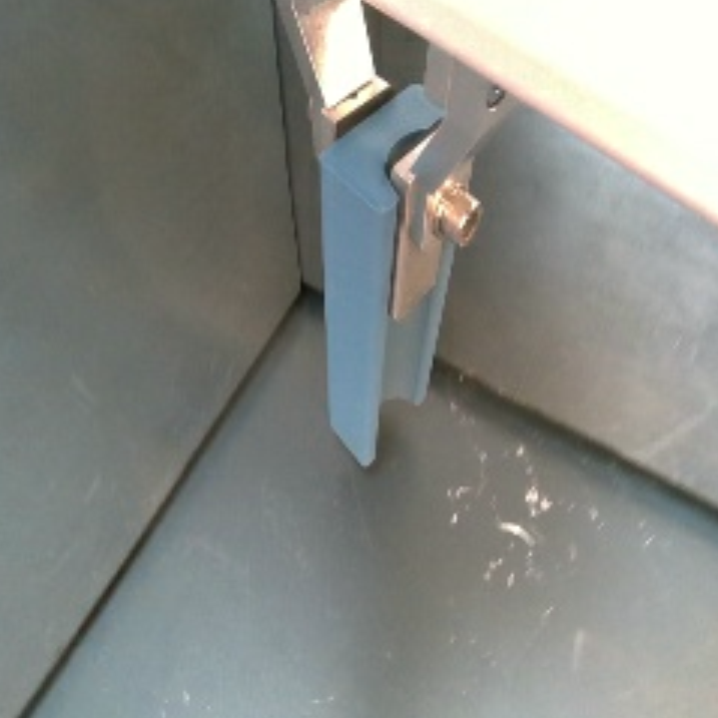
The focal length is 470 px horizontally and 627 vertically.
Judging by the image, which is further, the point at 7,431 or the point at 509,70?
the point at 7,431

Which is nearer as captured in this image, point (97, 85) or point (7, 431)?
point (7, 431)

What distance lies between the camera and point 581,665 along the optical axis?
172 millimetres

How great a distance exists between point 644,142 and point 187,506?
0.189 metres

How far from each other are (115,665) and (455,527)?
5.37 inches

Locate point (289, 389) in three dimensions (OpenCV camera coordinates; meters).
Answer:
(-0.034, 0.011, 0.228)

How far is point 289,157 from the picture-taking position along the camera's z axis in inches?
9.74

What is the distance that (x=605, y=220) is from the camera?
19.9 cm

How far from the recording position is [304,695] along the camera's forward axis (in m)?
0.167

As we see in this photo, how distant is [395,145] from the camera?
0.129 metres

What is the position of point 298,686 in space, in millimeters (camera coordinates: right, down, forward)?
(-22, 88, 168)

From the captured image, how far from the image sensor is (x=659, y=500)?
0.202 metres

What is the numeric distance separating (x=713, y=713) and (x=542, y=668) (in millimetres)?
57

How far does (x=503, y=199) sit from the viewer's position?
213 mm

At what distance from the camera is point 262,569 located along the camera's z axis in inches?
7.38

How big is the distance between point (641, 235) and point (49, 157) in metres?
0.235

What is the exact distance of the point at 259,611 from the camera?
0.180 meters

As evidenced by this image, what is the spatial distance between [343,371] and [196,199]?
96mm

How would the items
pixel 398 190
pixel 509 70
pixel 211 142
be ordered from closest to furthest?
1. pixel 509 70
2. pixel 398 190
3. pixel 211 142

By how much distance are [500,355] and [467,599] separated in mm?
81

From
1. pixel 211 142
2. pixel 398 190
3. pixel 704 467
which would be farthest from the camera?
pixel 211 142

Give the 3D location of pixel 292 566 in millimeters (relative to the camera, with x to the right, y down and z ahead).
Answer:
(-27, 63, 188)
